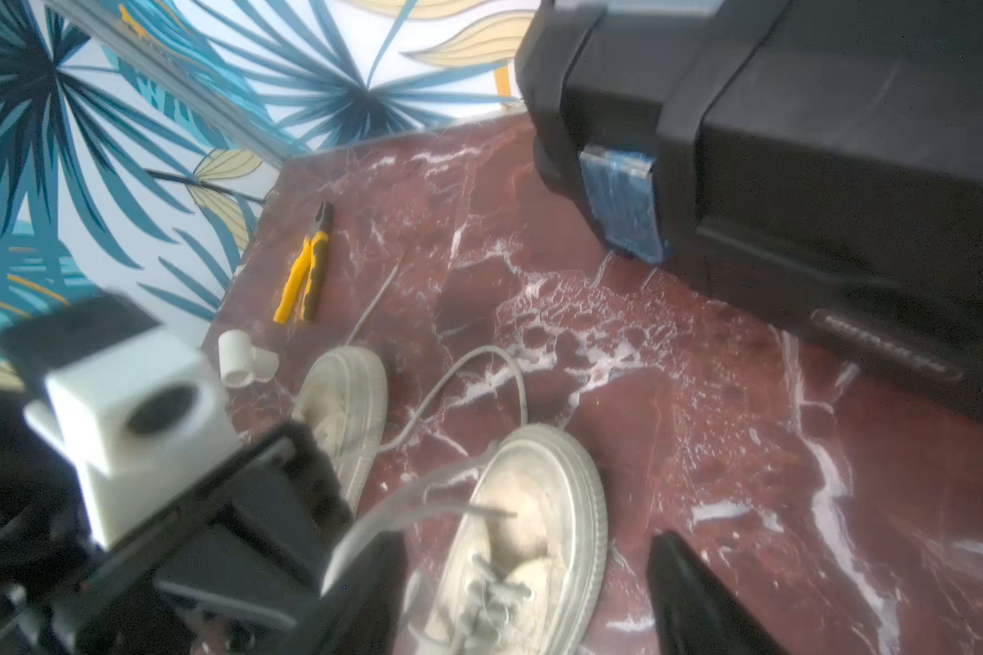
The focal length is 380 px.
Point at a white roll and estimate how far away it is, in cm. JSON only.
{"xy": [245, 364], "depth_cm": 46.1}
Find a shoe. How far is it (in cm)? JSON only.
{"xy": [519, 583], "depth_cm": 23.4}
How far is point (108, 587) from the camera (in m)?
0.13
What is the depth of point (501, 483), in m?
0.26
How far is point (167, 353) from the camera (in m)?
0.12
